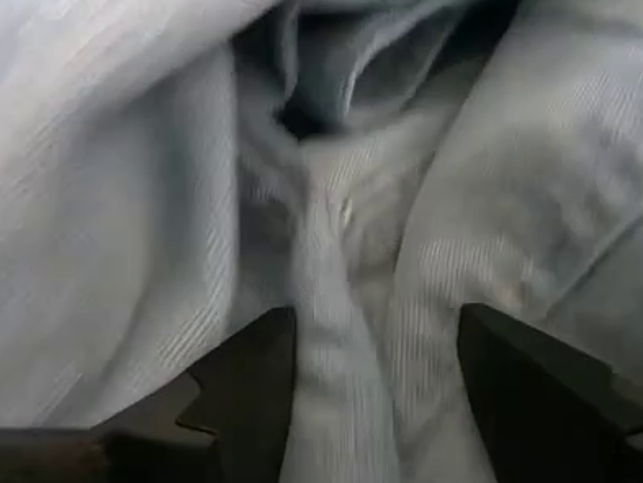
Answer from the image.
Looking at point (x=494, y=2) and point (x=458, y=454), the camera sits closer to point (x=458, y=454).
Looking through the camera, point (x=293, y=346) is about 0.098m away.
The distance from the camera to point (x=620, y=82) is 0.119m.
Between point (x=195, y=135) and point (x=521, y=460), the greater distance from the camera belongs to point (x=195, y=135).
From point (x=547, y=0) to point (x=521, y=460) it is 0.112m.
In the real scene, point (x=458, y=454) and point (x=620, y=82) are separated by 0.088m, point to point.
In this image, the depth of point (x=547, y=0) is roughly 0.134m.
